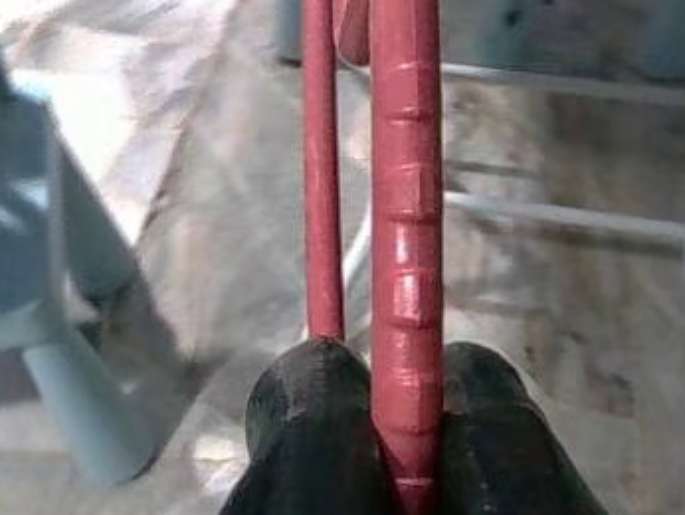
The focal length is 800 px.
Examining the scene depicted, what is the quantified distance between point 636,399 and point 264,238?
18.86 inches

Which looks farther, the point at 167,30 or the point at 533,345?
the point at 167,30

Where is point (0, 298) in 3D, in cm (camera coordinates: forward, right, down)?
(61.4, -26.6, 3.2)

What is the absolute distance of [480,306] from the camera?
94.4 centimetres

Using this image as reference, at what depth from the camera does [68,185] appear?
84.0 cm

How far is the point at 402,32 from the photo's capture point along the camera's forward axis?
0.075 meters

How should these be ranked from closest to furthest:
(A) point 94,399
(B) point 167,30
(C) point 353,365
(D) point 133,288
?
(C) point 353,365 → (A) point 94,399 → (D) point 133,288 → (B) point 167,30

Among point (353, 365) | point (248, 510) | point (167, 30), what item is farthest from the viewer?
point (167, 30)

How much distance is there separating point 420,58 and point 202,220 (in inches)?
38.63

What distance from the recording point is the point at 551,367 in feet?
2.925

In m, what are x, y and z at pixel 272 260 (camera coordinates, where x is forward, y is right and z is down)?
(0.996, -0.088, 0.005)

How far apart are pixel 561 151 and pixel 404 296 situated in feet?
3.559

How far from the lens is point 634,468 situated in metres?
0.821

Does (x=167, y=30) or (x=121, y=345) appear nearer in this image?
(x=121, y=345)

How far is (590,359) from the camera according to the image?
89.7 centimetres

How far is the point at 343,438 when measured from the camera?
66mm

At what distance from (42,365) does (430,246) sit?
2.154 feet

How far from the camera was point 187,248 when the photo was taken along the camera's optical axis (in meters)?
1.009

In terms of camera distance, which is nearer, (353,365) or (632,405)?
(353,365)

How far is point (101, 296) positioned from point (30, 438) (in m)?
0.192

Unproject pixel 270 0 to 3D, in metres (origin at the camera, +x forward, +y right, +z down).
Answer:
(1.334, -0.119, -0.413)

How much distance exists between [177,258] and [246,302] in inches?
4.49

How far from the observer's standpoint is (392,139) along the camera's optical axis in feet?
0.240
